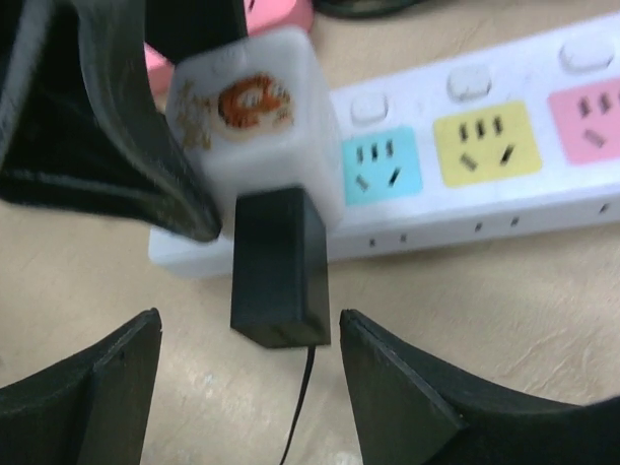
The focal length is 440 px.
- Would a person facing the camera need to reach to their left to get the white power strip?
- yes
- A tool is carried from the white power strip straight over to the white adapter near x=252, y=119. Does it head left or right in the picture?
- left
